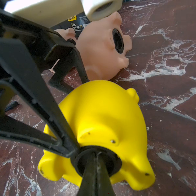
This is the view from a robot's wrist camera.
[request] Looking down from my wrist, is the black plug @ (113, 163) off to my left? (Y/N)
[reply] N
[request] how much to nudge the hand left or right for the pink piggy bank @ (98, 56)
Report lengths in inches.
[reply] 0.2 inches right, more or less.
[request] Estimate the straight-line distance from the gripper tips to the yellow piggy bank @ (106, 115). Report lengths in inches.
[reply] 1.5 inches in a straight line.
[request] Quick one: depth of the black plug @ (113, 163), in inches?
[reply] It's about 3.5 inches away.
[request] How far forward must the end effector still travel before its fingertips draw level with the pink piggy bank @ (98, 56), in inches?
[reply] That'd be 5.3 inches.
